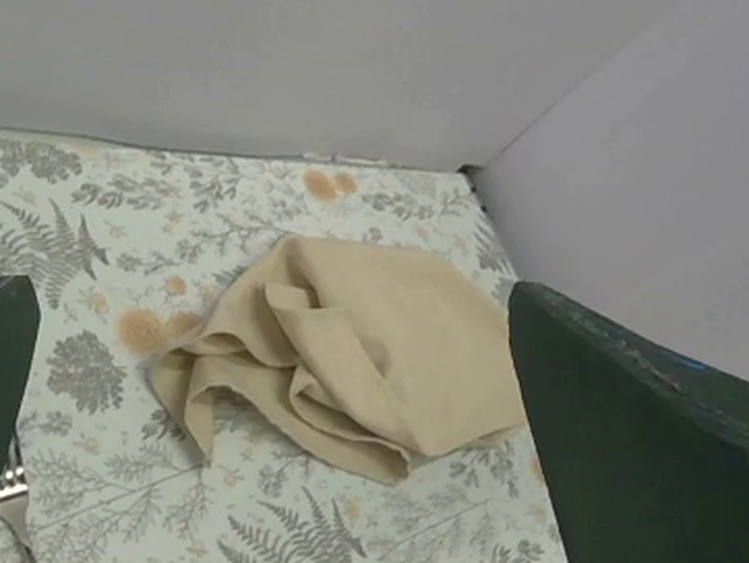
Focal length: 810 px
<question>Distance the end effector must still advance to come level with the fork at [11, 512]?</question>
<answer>8.6 centimeters</answer>
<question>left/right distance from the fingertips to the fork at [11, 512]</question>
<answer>16.2 centimeters left</answer>
